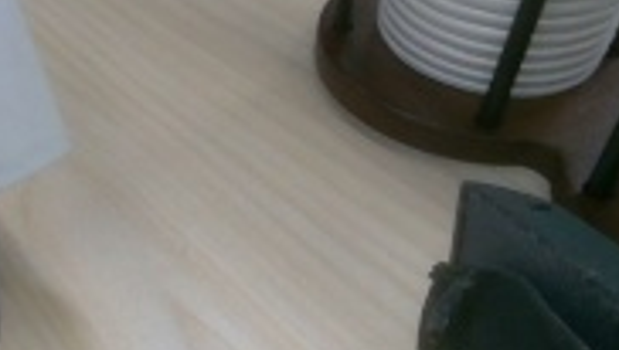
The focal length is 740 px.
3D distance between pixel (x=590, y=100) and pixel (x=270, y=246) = 11 centimeters
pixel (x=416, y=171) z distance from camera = 24 centimeters
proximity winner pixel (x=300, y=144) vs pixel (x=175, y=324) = pixel (x=175, y=324)
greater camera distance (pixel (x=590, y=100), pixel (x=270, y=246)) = pixel (x=590, y=100)
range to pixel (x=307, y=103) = 26 centimeters
